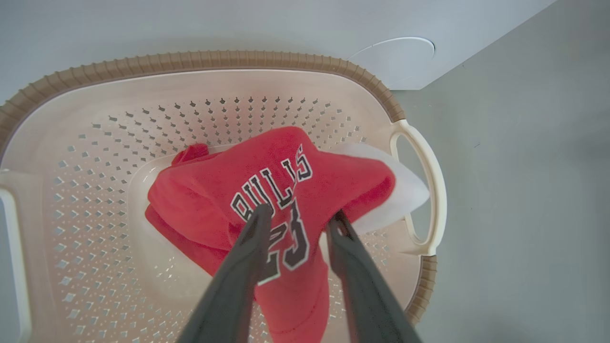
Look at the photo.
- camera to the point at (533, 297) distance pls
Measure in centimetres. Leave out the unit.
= 38.9
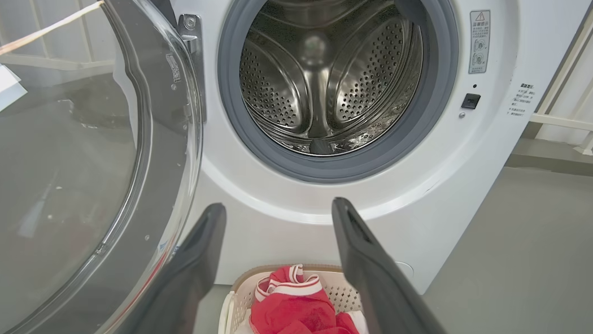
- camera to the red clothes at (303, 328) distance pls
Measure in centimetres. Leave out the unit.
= 36.9
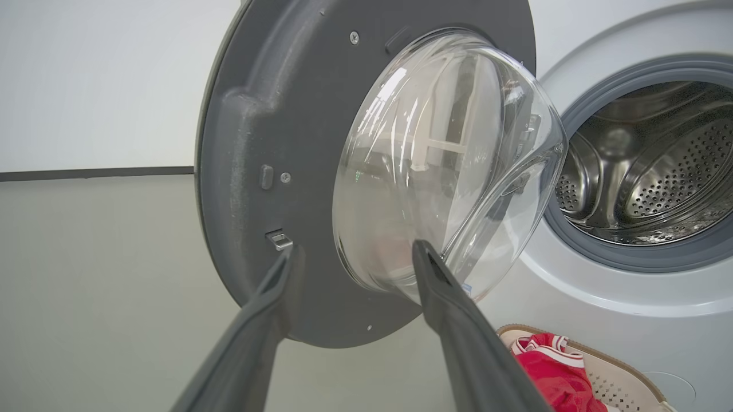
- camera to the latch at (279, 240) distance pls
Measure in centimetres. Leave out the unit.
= 20.6
